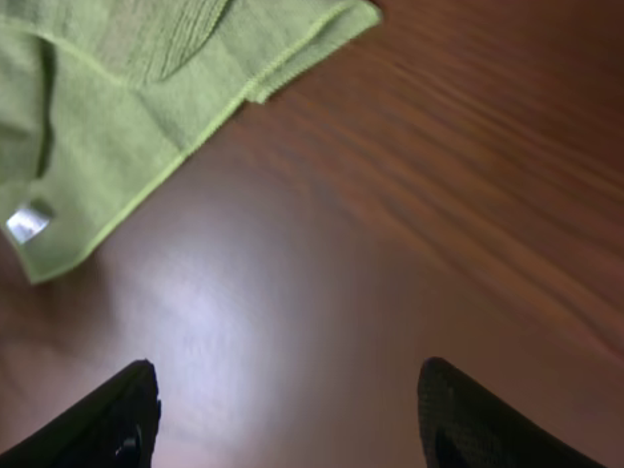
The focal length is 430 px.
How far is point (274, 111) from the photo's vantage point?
259 mm

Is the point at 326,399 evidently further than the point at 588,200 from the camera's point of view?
Yes

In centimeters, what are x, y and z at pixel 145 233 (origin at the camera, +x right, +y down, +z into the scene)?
(-11.2, 0.0, 28.4)

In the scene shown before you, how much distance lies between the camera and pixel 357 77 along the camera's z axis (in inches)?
9.77

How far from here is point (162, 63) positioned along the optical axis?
246 millimetres

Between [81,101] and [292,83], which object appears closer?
[292,83]

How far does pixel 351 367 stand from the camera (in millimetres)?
273

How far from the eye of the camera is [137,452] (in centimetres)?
8.1

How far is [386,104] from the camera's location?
0.813 ft

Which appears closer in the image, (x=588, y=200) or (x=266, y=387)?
(x=588, y=200)

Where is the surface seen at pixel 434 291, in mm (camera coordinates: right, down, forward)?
(71, 34, 258)

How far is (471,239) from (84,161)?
0.253 meters

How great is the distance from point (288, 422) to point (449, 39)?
25.2 centimetres

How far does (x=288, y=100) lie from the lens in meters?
0.256

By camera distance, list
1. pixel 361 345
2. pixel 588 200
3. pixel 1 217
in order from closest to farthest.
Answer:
1. pixel 588 200
2. pixel 361 345
3. pixel 1 217

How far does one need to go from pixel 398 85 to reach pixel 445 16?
42 millimetres

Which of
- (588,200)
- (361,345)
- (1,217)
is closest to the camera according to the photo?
(588,200)

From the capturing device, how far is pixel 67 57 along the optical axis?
274 mm

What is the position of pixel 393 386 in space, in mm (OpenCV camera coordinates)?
(50, 94, 270)

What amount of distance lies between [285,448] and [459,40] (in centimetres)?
27.2

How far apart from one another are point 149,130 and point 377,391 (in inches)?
8.66

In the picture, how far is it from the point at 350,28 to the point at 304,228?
0.116 meters

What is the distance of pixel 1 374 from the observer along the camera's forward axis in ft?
1.062
